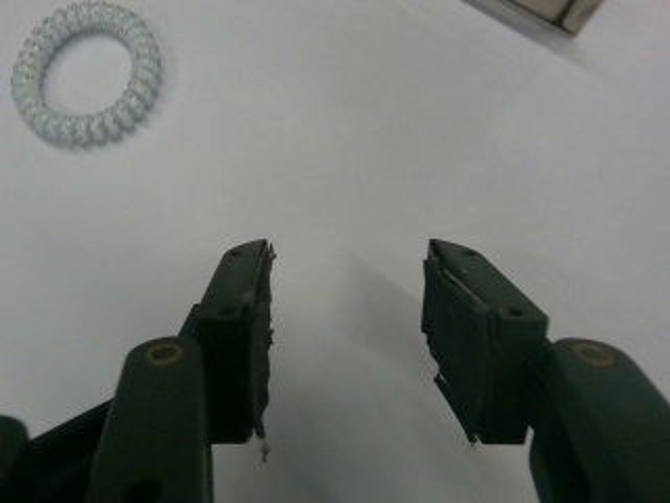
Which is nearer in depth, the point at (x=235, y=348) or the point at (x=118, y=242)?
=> point at (x=235, y=348)
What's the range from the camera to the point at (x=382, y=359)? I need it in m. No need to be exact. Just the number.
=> 0.13
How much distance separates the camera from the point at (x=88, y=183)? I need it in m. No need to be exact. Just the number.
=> 0.15
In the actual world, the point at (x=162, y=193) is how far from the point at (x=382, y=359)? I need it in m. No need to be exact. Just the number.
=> 0.09
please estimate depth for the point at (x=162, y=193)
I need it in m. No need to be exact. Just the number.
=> 0.14
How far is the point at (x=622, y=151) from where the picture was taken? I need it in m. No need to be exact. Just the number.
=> 0.14
